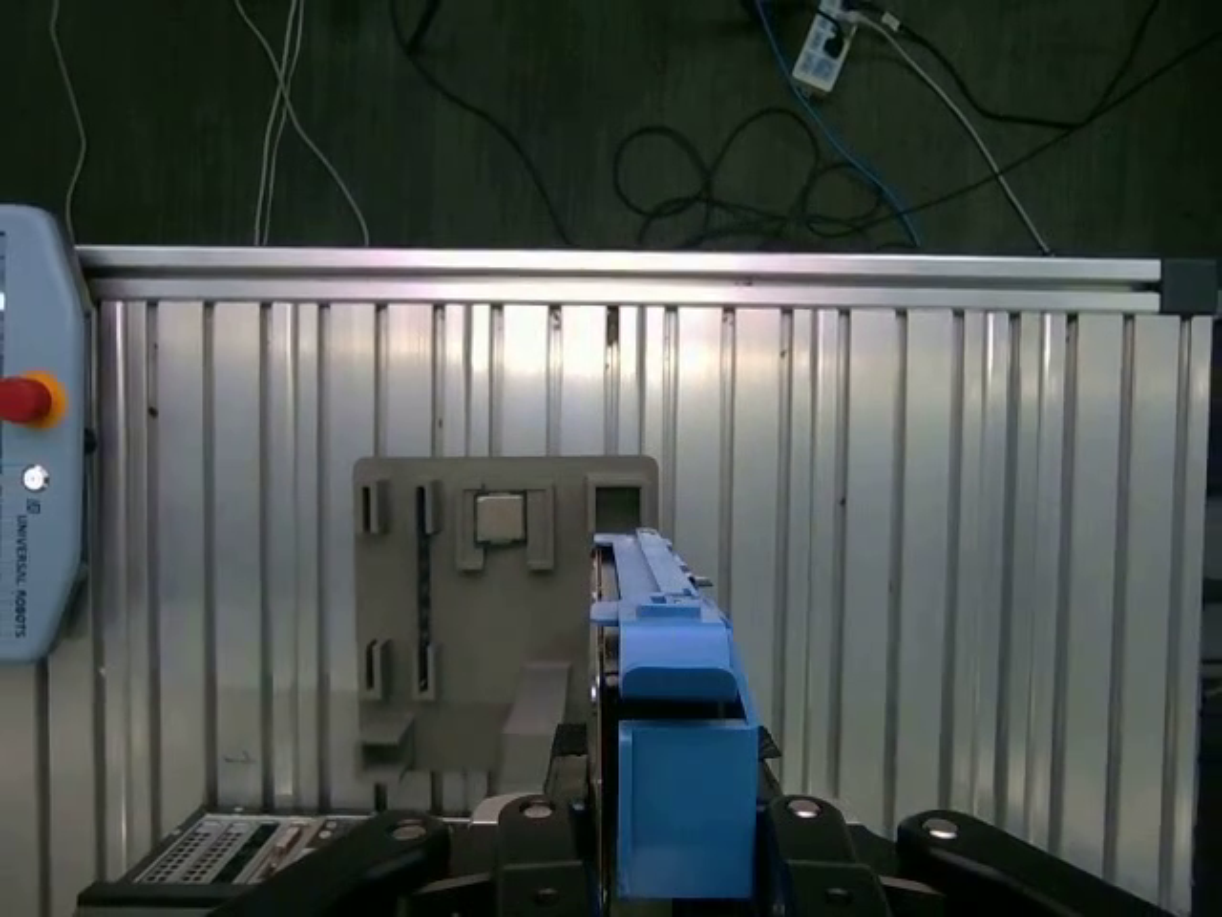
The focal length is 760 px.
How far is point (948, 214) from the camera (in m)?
1.35
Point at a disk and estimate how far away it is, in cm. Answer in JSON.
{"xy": [678, 765], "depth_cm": 11.2}
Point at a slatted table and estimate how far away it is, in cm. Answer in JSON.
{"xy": [955, 574], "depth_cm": 52.9}
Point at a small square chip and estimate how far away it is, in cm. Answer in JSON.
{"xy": [501, 518], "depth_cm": 50.8}
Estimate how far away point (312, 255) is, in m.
0.52
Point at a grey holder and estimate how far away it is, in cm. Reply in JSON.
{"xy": [506, 574], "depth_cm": 51.7}
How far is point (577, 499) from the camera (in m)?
0.52
